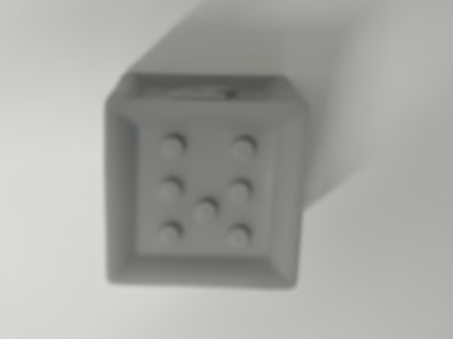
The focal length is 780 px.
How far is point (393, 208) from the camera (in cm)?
26.8
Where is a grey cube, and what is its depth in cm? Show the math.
Location: (204, 148)
Edge pixels: (107, 179), (304, 182)
Size in the image = √((304 - 107)² + (182 - 179)²) = 197 px
Physical size ≈ 5.4 cm
Distance from the camera = focal length × physical size / size in the image = 780 × 5.4 / 197 = 21.4 cm
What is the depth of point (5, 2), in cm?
24.8
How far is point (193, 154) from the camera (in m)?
0.213
